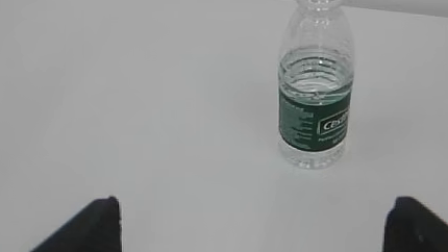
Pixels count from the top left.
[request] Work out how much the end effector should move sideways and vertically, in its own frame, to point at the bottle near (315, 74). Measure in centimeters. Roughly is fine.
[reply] 5 cm right; 6 cm down.
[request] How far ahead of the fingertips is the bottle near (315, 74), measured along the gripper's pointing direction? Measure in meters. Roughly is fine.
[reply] About 0.25 m.
